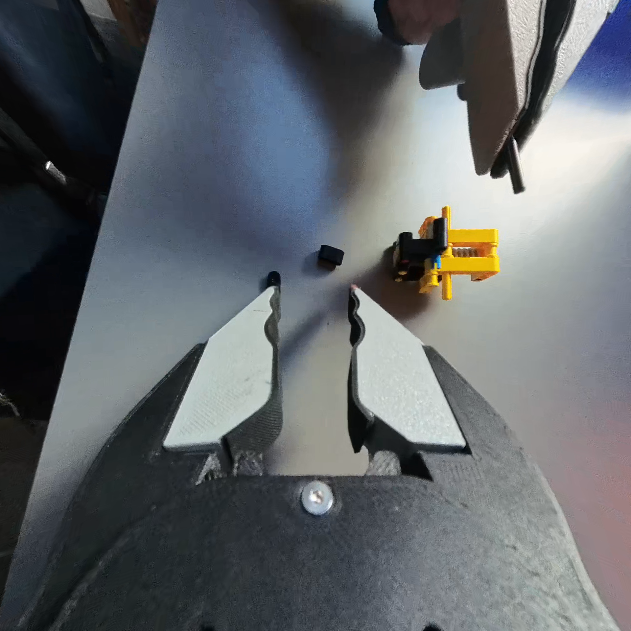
Checking: how far is point (605, 509) from my camera right now in mm? A rough figure will do. Spell it out.
one hundred eighty-five millimetres
Looking at this photo, what's the depth of the axle @ (515, 164) in mm? A rough figure will do. Spell it out.
one hundred sixteen millimetres
how far apart the axle @ (515, 164) and point (263, 51)
In mm, please. A rough figure will do. Spell it out.
one hundred seventy-four millimetres
Estimate how far point (466, 562) lies from point (396, 29) in the physical scene. In mm, please. A rough figure will do. Spell it out.
two hundred sixty-four millimetres
How big is the depth gap between point (263, 51) and point (469, 8) in mm? A rough figure will do. Spell it out.
seventy-three millimetres
What's the straight distance from point (469, 8) over to point (439, 96) in mm? A rough figure will do. Spell it out.
one hundred ten millimetres
